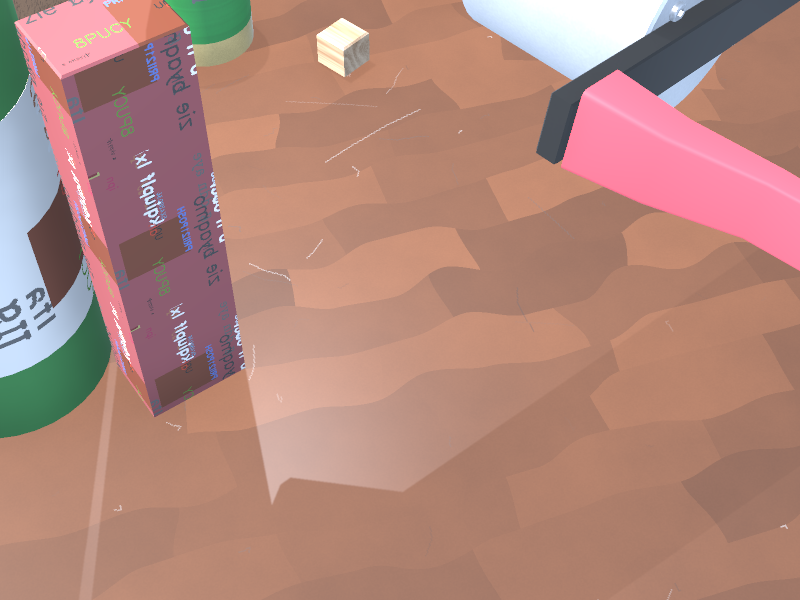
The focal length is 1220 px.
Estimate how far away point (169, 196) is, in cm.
43.1
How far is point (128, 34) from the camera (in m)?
0.383
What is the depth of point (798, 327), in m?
0.544
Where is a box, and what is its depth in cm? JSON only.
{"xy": [139, 187], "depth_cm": 42.0}
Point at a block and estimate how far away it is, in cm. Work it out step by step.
Location: (343, 47)
Opposite edges: (320, 33), (366, 61)
Apparent size = sqrt((366 - 320)**2 + (61 - 33)**2) = 54 px
True size ~ 2.9 cm
Depth = focal length * true size / apparent size = 1220 * 2.9 / 54 = 65.5 cm
